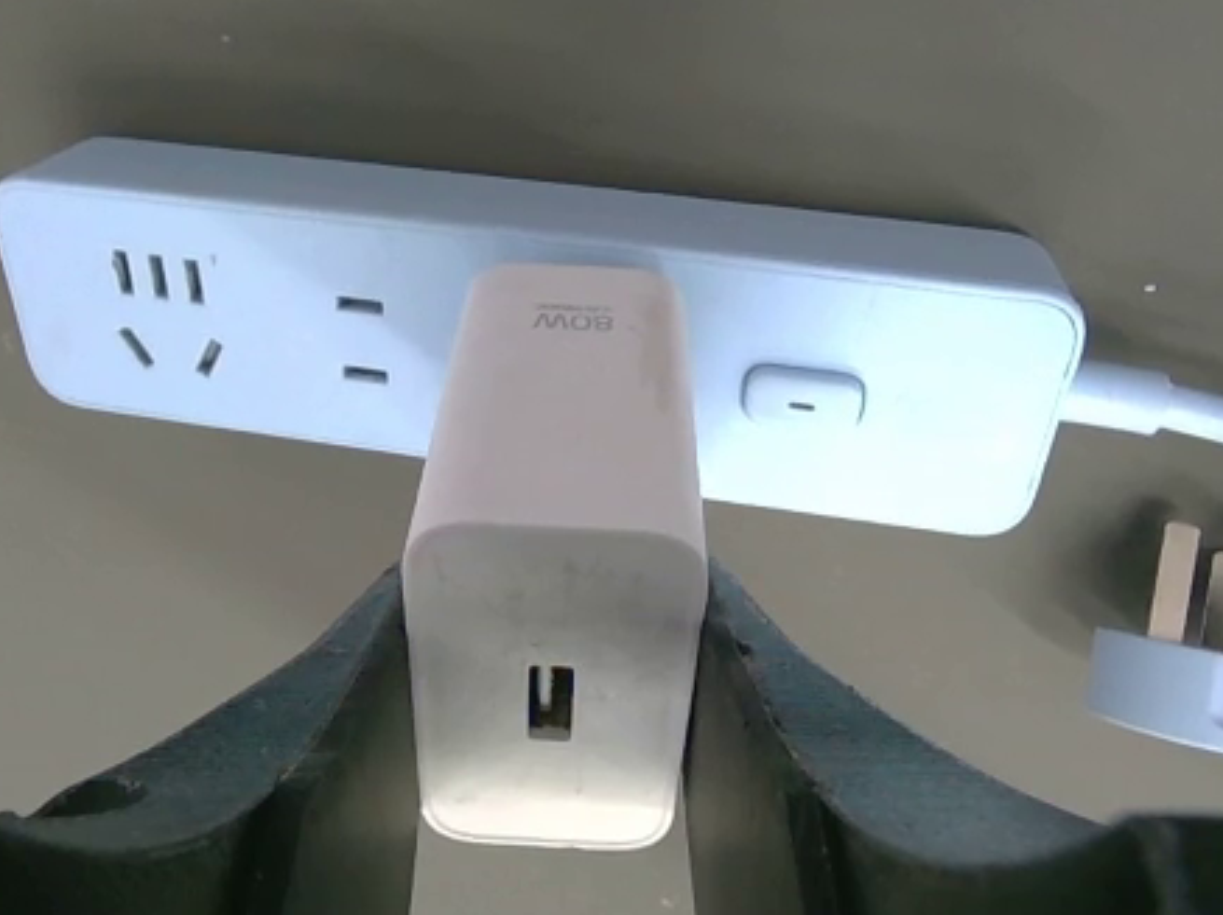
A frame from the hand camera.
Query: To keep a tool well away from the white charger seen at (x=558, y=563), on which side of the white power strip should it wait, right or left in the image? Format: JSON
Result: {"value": "right"}
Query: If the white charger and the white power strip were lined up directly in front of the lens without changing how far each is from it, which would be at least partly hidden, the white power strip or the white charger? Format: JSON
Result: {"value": "the white power strip"}
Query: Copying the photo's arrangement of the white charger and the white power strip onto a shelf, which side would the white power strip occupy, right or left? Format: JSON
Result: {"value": "right"}
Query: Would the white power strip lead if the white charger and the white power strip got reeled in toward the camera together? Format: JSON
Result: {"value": "no"}
